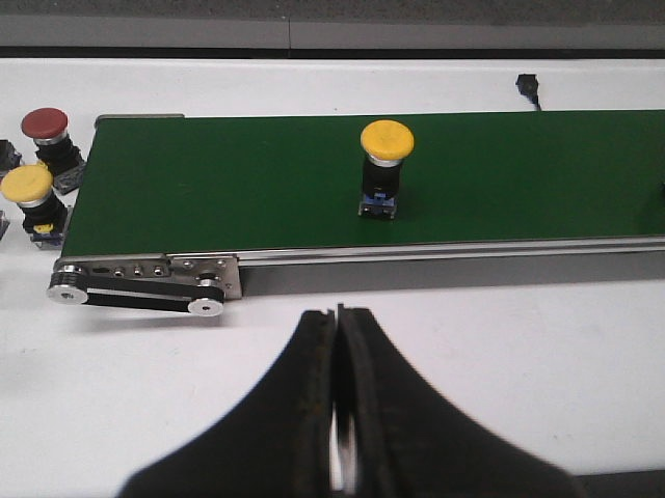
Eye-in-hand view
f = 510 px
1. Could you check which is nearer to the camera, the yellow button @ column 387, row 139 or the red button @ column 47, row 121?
the yellow button
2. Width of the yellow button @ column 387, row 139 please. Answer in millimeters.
36 millimeters
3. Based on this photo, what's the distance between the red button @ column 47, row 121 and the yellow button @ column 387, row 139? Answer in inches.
12.0 inches
